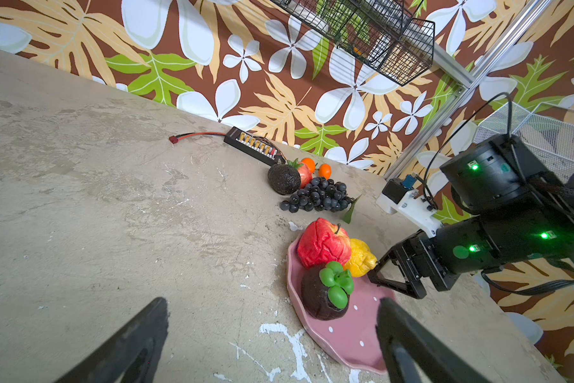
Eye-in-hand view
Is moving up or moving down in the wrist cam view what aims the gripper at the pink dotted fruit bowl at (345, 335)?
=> down
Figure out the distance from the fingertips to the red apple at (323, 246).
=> 21cm
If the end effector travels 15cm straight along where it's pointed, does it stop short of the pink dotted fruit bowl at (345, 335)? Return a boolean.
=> false
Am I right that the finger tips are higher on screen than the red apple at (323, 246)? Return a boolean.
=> false
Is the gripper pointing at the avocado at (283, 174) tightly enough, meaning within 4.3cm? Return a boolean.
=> false
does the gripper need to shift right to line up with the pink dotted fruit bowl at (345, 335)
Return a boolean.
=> true
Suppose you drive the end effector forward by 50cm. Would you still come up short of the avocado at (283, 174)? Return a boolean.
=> false
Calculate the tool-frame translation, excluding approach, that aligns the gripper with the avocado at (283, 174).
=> 2cm to the right, then 8cm down
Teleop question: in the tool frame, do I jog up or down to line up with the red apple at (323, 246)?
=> down
